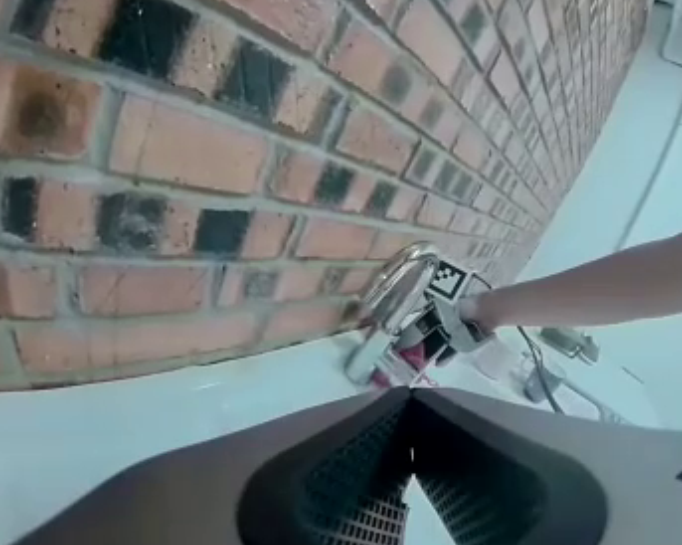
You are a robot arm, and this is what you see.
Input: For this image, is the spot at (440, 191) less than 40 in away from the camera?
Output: yes
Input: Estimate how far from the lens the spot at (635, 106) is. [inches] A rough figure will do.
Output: 36 in
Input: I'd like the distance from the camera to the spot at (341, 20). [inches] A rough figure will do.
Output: 7 in
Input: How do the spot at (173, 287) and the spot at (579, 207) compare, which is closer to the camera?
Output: the spot at (173, 287)
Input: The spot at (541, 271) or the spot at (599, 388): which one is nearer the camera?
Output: the spot at (599, 388)
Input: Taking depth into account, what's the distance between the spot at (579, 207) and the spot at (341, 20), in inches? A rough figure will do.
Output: 62 in
